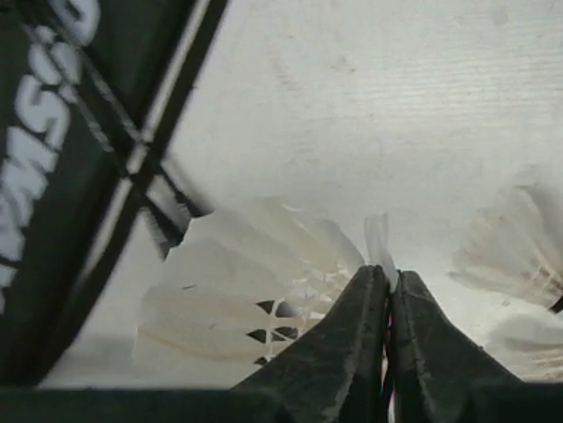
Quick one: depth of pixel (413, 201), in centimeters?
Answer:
Roughly 40.6 cm.
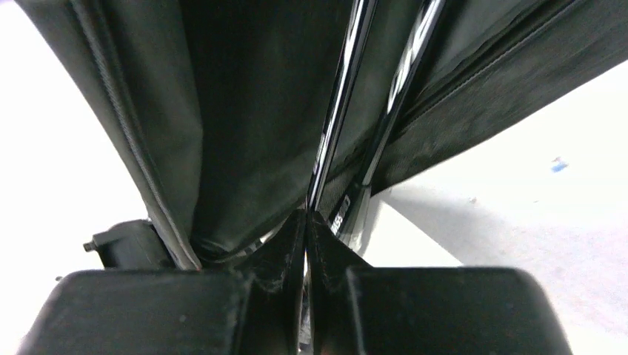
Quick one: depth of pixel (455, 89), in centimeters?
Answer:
Roughly 10.8 cm.
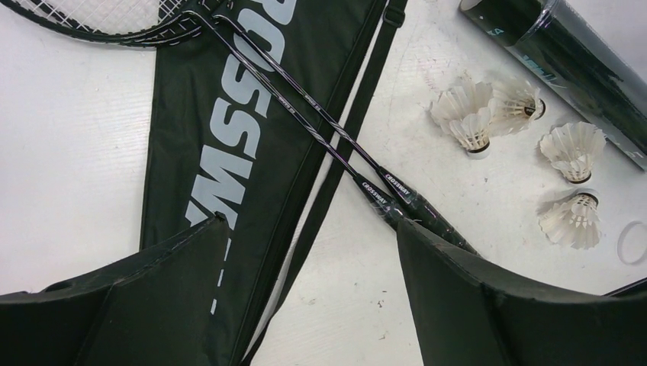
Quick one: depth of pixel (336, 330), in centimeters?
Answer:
Roughly 37.9 cm.
